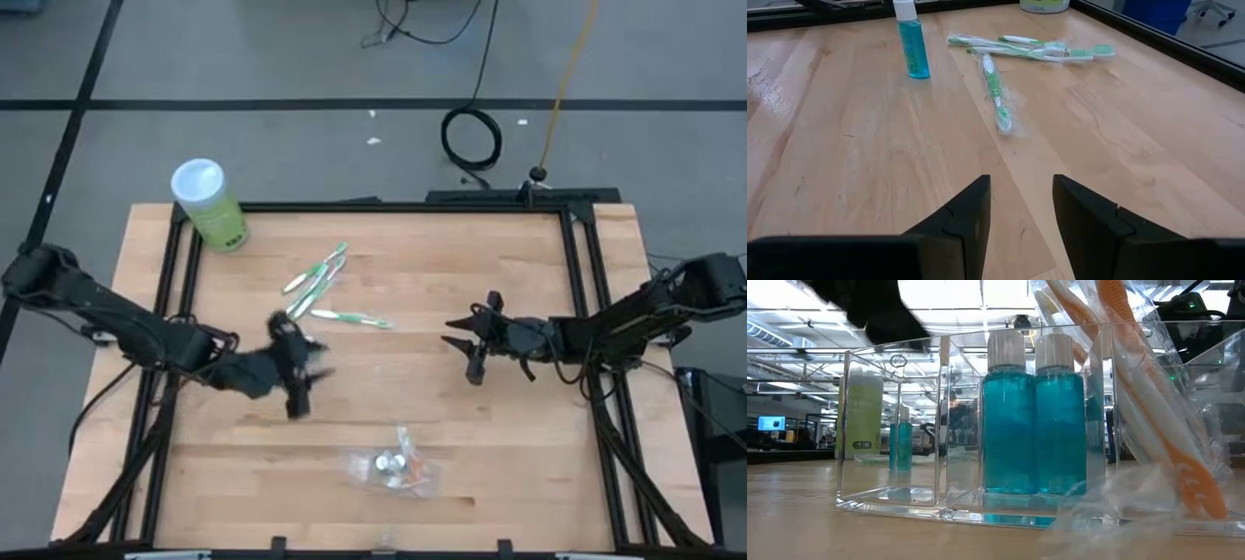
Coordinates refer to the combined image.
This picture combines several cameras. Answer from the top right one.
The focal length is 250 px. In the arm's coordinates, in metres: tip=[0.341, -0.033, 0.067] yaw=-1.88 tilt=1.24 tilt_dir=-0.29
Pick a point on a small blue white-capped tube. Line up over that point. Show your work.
Small blue white-capped tube: at (909, 43)
Where the gripper would land: (1019, 261)
Gap right in the image ≈ -0.115 m
Gap up in the image ≈ 0.231 m
Image right, in the arm's axes = (cos(yaw), sin(yaw)) = (cos(-1.88), sin(-1.88)) = (-0.304, -0.953)
Image up, in the arm's axes = (-sin(yaw), cos(yaw)) = (0.953, -0.304)
Move = gap right × image right + gap up × image up = -0.115 × (-0.304, -0.953) + 0.231 × (0.953, -0.304) = (0.255, 0.039) m
Target = tip + move = (0.341, -0.033) + (0.255, 0.039) = (0.596, 0.006) m
Length of the move = √(0.255² + 0.039²) = 0.258 m
Lined up already (within 0.02 m)? 0.258 ≥ 0.02, so no
